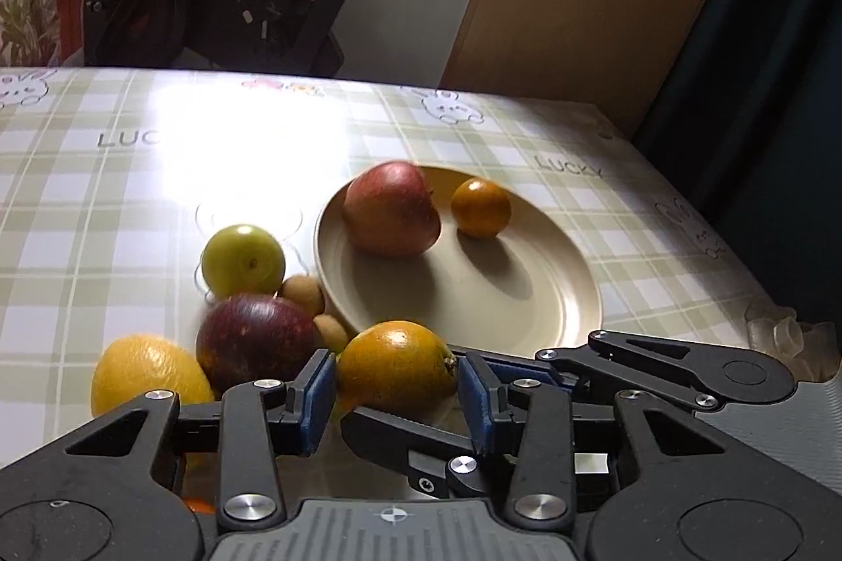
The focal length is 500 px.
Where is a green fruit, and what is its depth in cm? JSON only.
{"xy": [244, 263], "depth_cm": 24.8}
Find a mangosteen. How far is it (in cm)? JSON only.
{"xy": [252, 340], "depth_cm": 19.7}
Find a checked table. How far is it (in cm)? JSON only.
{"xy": [42, 221], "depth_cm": 26.9}
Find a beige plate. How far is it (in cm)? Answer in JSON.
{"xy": [542, 321], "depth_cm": 32.4}
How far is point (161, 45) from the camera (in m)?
1.068
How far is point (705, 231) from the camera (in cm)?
50.3
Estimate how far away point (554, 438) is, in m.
0.080
